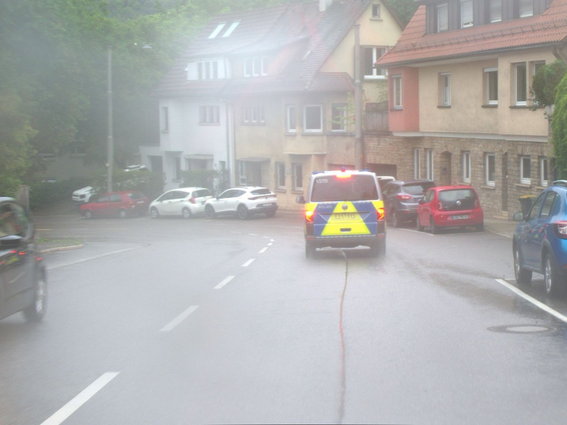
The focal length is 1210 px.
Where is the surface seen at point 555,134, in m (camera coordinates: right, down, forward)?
(8.46, -2.43, 37.60)

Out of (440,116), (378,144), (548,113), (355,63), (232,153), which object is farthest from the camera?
(232,153)

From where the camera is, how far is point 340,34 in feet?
197

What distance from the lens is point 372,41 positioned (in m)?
59.2

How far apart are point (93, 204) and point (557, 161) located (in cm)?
3546

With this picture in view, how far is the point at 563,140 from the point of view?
32309 millimetres

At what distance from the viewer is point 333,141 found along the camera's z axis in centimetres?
5820

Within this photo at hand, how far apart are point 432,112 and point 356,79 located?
32.5ft

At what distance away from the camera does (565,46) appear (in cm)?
3630

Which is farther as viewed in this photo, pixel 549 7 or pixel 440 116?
pixel 440 116

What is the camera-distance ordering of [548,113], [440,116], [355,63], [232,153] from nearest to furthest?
[548,113] < [440,116] < [355,63] < [232,153]

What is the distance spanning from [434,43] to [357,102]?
10011 millimetres

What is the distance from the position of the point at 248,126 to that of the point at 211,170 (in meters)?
3.07

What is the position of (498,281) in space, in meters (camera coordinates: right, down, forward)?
(3.50, 1.11, 19.70)

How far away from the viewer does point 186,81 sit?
232 feet

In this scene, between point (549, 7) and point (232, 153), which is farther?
point (232, 153)

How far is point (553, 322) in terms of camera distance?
13794mm

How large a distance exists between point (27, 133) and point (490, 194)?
1853 centimetres

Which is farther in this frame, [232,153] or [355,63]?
[232,153]

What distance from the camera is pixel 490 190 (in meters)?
44.7

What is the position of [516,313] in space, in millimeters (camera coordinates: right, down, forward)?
(2843, 1231, 14778)

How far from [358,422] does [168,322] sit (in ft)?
21.4

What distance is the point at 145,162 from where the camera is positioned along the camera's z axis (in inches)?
3058
